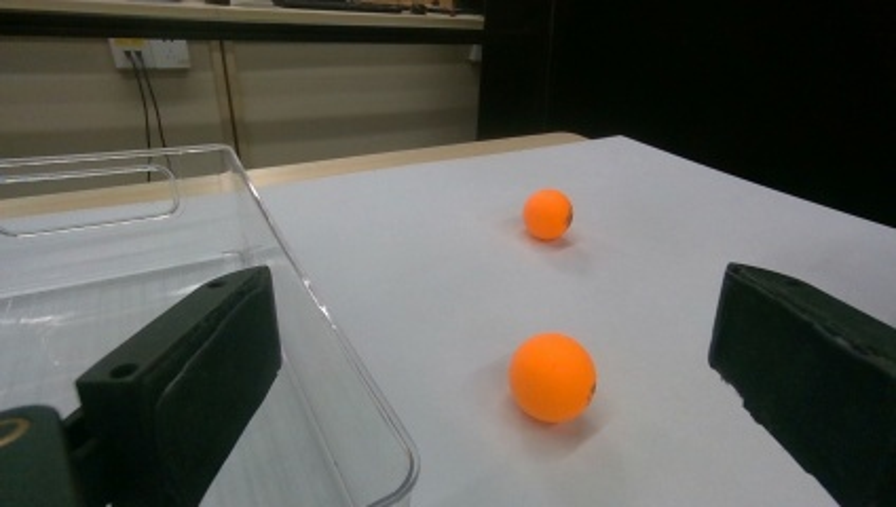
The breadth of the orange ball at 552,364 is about 3.8 centimetres.
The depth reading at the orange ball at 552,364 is 20.0 centimetres.
